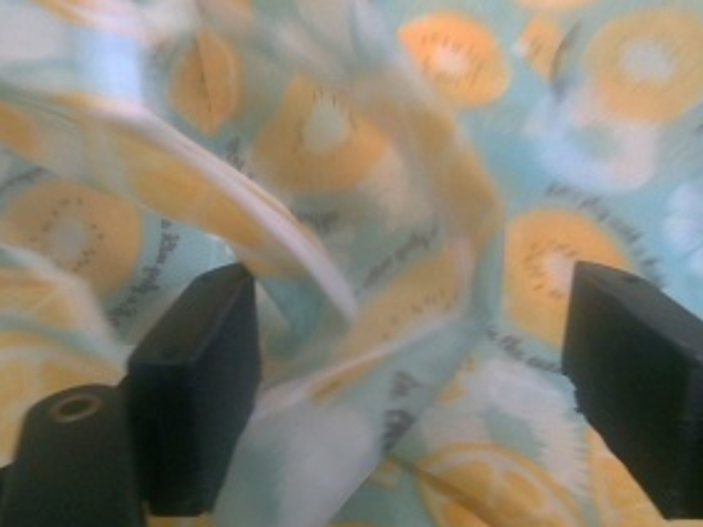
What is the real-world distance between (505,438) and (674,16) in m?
0.179

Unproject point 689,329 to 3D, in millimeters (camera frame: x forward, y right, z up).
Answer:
(73, 47, -9)

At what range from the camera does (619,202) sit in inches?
7.39

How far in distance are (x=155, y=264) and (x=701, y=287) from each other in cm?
17.9

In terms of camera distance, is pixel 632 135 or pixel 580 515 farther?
pixel 632 135

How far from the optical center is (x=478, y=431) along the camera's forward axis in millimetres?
152

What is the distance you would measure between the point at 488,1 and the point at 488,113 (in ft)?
0.173

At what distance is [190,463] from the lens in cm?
7.1

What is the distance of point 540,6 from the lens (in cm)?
21.4

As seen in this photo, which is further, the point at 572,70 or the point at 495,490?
the point at 572,70

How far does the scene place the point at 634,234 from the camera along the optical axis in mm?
183

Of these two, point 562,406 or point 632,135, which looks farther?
point 632,135

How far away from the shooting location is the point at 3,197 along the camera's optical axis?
0.182 meters

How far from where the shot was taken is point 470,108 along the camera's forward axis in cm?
19.8

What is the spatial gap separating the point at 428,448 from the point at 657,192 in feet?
0.406

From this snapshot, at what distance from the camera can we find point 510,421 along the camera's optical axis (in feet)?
0.507

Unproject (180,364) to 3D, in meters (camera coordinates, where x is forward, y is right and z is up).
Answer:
(0.069, -0.022, -0.013)

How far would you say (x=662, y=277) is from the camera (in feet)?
0.586

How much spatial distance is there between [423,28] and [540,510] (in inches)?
6.86

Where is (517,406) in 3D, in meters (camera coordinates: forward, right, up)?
(0.157, 0.049, -0.042)

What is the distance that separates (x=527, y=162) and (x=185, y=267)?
0.122 metres
